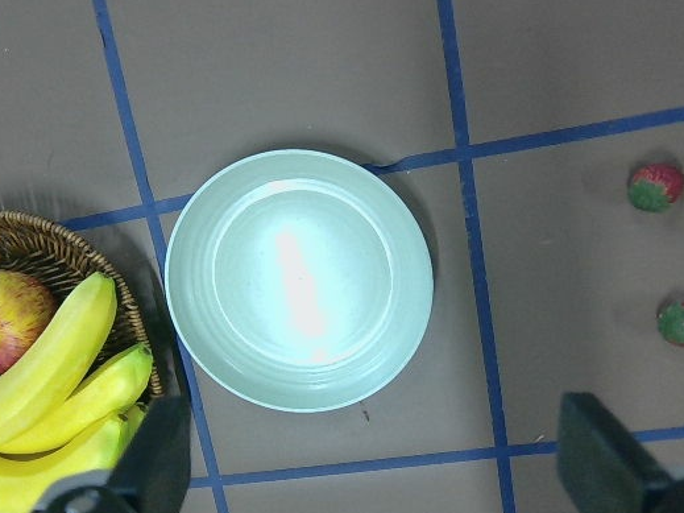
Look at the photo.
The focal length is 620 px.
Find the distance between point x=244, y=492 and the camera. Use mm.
519 millimetres
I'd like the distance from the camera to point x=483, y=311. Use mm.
463 millimetres
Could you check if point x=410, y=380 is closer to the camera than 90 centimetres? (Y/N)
Y
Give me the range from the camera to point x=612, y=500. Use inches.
4.6 inches
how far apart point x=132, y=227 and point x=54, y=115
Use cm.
10.0 centimetres
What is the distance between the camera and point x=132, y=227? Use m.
0.471 metres
